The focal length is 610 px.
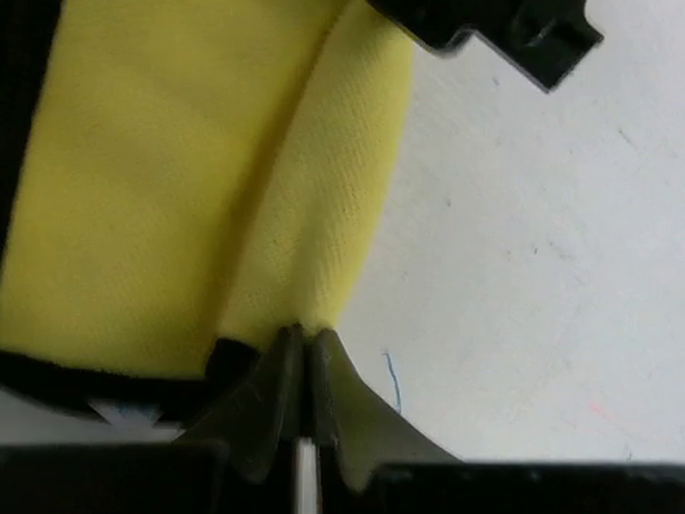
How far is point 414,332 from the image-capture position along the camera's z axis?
218 mm

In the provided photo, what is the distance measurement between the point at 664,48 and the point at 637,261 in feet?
0.30

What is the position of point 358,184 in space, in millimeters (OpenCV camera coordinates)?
(4, -18, 156)

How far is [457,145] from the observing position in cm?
22.1

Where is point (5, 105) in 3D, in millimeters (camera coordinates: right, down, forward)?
(-85, -38, 150)

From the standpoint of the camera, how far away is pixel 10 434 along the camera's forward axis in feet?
0.53

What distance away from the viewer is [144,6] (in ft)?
0.51

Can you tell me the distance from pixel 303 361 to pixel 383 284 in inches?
3.27

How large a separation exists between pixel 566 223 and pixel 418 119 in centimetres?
8.1

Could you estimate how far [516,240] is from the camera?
0.24 meters

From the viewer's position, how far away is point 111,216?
156 millimetres

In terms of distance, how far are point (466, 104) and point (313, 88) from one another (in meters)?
0.08

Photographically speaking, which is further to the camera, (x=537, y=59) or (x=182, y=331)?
(x=182, y=331)

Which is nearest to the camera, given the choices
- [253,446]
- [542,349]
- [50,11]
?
[253,446]

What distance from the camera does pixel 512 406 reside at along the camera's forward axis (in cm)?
24.3

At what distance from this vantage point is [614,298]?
26.5 cm

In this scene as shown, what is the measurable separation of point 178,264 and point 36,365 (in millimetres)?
48

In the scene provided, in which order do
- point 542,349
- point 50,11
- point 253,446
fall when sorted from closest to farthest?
point 253,446 < point 50,11 < point 542,349

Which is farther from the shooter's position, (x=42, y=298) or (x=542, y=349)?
(x=542, y=349)

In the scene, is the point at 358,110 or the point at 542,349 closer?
the point at 358,110

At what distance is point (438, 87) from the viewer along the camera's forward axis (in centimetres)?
21.4

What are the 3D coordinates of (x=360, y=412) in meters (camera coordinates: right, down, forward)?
(0.003, 0.024, 0.094)
